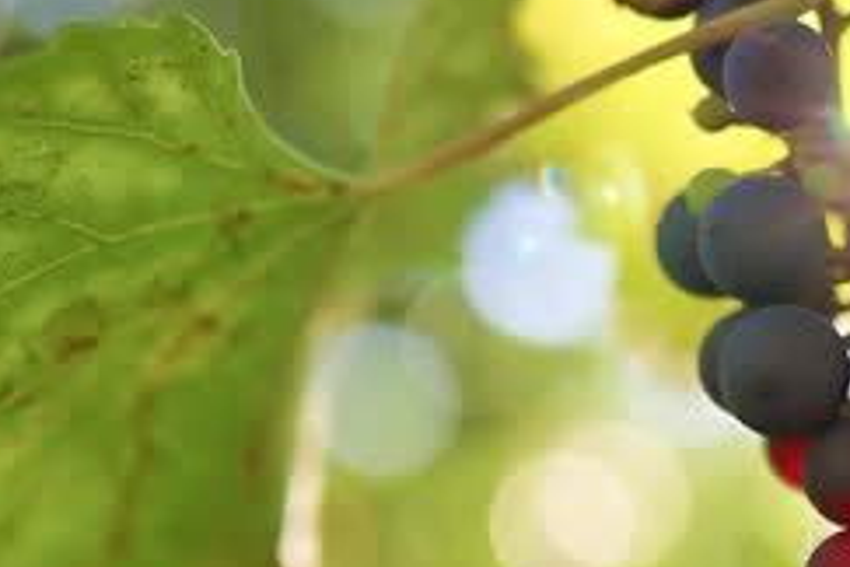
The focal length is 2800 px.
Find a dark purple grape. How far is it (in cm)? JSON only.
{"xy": [781, 372], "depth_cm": 28.1}
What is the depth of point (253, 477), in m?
0.266
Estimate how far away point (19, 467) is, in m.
0.273
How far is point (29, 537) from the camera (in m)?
0.267
